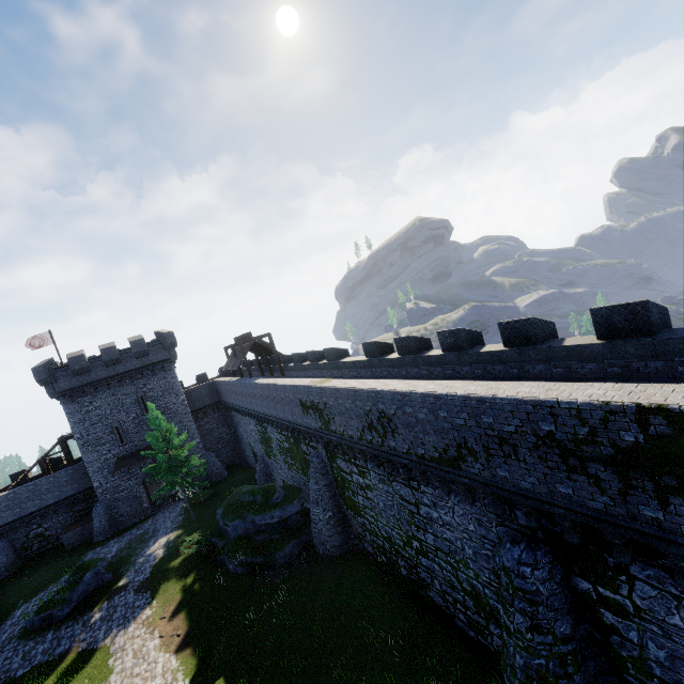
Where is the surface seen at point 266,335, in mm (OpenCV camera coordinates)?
(-6840, -631, 31047)

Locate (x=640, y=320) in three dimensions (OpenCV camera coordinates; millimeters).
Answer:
(7881, -578, 9023)

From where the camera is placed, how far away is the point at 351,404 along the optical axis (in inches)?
570

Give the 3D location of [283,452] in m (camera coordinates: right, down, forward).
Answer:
(-4.61, 8.76, 27.09)

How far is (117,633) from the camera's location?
19094 millimetres

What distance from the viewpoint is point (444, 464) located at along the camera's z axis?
10688 millimetres

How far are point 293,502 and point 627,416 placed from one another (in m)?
20.7

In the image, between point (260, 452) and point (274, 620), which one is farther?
point (260, 452)

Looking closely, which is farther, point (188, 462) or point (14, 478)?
point (14, 478)

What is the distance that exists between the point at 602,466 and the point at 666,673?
5.21 meters

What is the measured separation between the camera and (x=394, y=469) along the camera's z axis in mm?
14133

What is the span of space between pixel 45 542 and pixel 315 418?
3444 centimetres

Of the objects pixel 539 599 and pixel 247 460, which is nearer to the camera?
pixel 539 599

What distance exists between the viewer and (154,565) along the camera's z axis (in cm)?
2427

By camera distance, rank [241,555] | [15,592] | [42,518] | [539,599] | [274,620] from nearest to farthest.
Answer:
[539,599] → [274,620] → [241,555] → [15,592] → [42,518]

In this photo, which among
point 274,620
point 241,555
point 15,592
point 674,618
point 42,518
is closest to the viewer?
point 674,618

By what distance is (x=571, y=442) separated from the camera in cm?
713

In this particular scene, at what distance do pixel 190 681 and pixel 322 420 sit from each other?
40.6 feet

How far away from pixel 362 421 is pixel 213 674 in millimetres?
12984

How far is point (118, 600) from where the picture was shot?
21781mm

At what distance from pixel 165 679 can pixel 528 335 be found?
21192 millimetres

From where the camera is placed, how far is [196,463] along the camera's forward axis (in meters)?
29.6

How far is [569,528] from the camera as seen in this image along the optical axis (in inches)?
323
